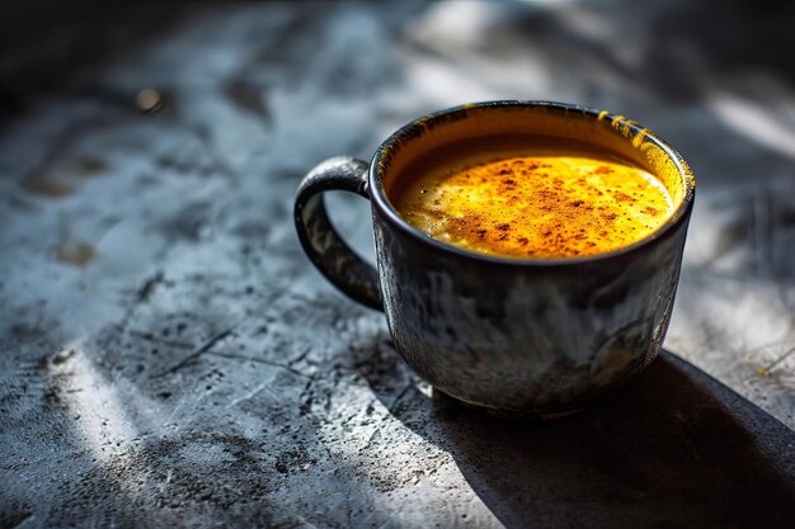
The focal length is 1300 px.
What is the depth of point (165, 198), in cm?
50.6
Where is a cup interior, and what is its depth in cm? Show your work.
Pixel: (531, 124)
Opposite edges: (389, 140), (683, 160)
Span in the image = √((683 - 389)² + (160 - 140)²) = 295 px
Actual span ≈ 9.1 cm
Depth = focal length × actual span / span in the image = 1300 × 9.1 / 295 = 40.1 cm
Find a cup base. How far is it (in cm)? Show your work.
Pixel: (508, 412)
Opposite edges: (434, 398), (586, 409)
Span in the image = √((586 - 434)² + (409 - 398)²) = 152 px
Actual span ≈ 4.6 cm
Depth = focal length × actual span / span in the image = 1300 × 4.6 / 152 = 39.3 cm
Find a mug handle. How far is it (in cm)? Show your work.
Pixel: (328, 236)
Opposite edges: (320, 164), (354, 300)
Span in the image = √((354 - 320)² + (300 - 164)²) = 140 px
Actual span ≈ 4.4 cm
Depth = focal length × actual span / span in the image = 1300 × 4.4 / 140 = 40.9 cm
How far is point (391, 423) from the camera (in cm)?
39.5
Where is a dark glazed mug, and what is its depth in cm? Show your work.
Pixel: (508, 296)
Opposite edges: (295, 216), (668, 311)
Span in the image = √((668 - 295)² + (311 - 216)²) = 385 px
Actual span ≈ 10.5 cm
Depth = focal length × actual span / span in the image = 1300 × 10.5 / 385 = 35.5 cm
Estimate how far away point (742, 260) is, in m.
0.46
